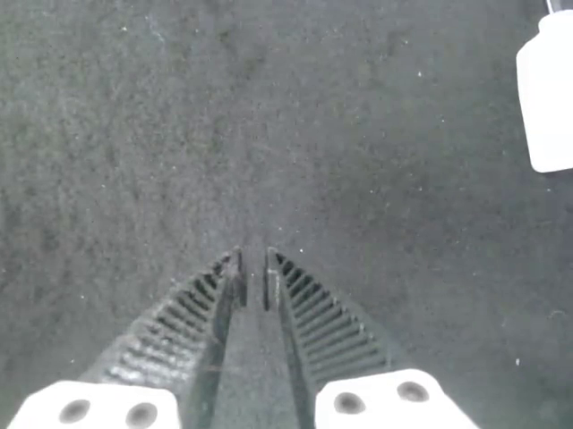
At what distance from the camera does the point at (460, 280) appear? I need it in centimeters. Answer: 15.5 cm
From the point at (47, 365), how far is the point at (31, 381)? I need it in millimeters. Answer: 11 mm
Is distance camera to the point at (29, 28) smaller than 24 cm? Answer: Yes
